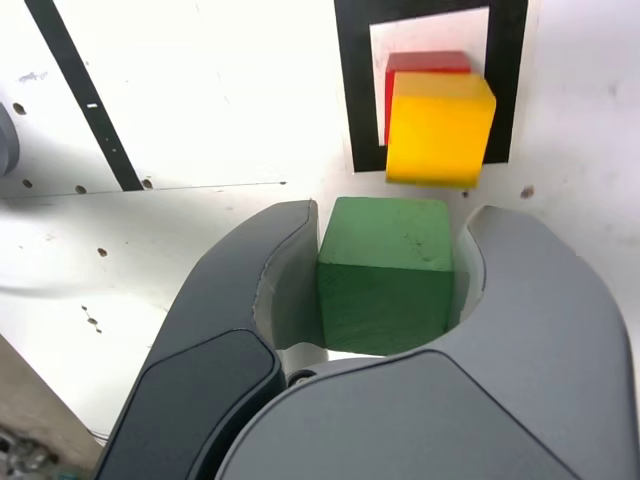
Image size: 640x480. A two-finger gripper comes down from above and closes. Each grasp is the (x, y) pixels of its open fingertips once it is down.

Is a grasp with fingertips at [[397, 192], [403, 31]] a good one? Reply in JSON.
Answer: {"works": true}

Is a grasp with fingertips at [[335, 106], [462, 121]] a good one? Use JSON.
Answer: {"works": false, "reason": "finger_hits_object"}

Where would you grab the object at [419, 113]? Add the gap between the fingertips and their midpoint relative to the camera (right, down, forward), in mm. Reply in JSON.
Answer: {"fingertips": [[366, 128], [499, 131]], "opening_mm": 62, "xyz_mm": [54, -53, 186]}

